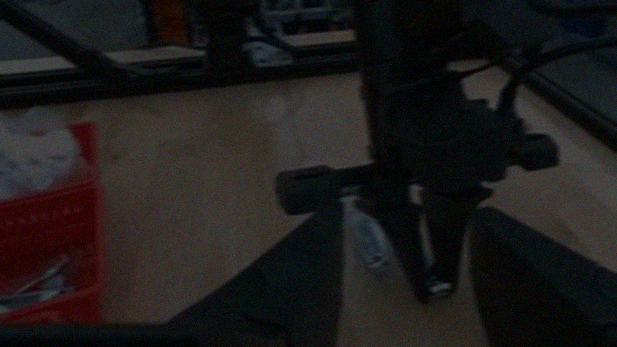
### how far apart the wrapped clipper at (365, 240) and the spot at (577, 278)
approximately 30.7 centimetres

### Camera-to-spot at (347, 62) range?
approximately 66.9 centimetres

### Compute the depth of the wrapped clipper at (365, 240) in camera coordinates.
approximately 37.3 centimetres

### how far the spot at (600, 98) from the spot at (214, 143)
approximately 240.9 centimetres

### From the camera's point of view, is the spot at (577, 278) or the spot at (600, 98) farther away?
the spot at (600, 98)

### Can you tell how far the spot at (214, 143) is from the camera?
approximately 52.9 centimetres

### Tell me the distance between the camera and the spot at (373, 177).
approximately 32.7 centimetres

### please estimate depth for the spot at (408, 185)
approximately 32.4 centimetres

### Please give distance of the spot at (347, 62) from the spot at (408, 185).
approximately 37.9 centimetres

